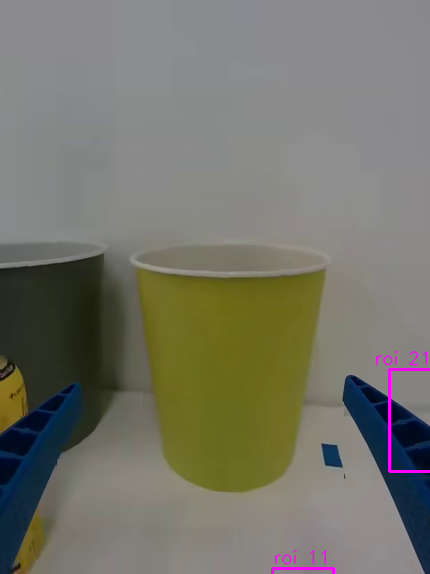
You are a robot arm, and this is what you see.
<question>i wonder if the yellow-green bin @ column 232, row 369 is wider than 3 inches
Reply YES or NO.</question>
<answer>YES</answer>
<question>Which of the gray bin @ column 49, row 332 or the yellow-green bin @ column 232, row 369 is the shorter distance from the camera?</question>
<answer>the yellow-green bin</answer>
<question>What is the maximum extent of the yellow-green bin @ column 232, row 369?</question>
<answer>11.0 inches</answer>
